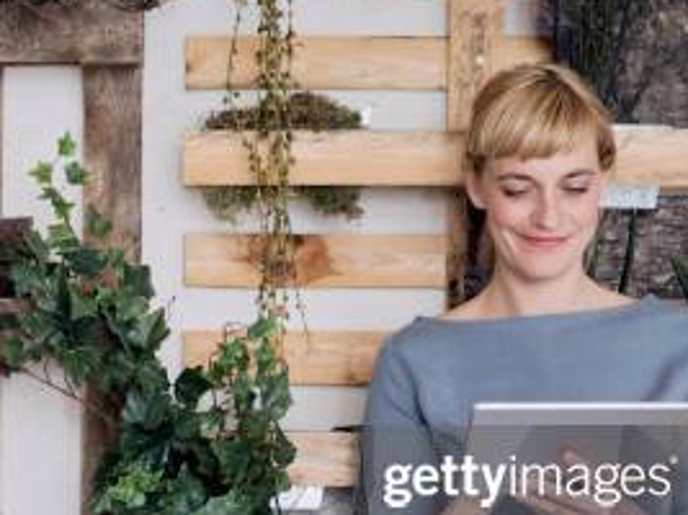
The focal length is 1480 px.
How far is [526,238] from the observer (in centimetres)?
269

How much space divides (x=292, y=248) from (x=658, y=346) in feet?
2.72

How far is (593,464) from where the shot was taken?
2.54 meters

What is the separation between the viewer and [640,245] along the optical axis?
319 centimetres

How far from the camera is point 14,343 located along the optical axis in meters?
2.96

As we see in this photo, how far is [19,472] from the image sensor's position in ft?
10.1

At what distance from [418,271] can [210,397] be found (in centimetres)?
51

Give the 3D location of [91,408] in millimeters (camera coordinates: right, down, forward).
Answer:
(-533, 318, 3096)

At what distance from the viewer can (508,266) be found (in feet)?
9.01

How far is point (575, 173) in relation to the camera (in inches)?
105

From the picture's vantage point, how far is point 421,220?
3175 millimetres

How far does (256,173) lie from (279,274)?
0.23 metres

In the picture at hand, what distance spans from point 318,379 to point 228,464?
0.34 m

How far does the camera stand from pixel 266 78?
307 cm

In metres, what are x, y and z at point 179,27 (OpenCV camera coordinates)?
(-0.35, -0.49, 3.16)

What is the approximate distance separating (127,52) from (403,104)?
23.3 inches

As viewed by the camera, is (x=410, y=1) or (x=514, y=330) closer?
(x=514, y=330)

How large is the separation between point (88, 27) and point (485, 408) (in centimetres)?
116

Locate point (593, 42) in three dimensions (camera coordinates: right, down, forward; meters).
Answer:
(0.51, -0.44, 3.12)
